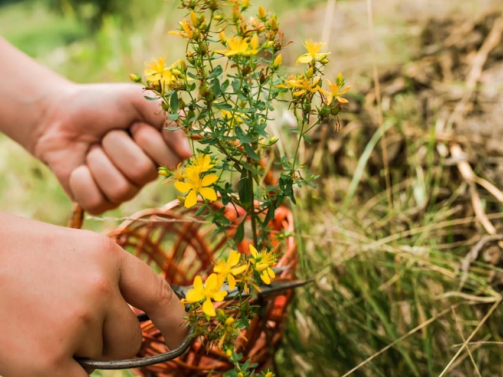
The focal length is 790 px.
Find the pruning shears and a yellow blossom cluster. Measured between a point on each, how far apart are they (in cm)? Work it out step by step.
Pruning shears: pixel (186, 343), depth ≈ 47.8 cm
Yellow blossom cluster: pixel (231, 277), depth ≈ 46.0 cm
Gap across the image ≈ 5.0 cm
Depth gap = 47.8 - 46.0 = 1.8 cm
Distance = sqrt(gap across the image^2 + depth gap^2) = sqrt(5.0^2 + 1.8^2) = 5.3 cm
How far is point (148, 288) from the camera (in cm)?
46.8
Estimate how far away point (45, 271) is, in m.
0.436
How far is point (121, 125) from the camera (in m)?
0.714
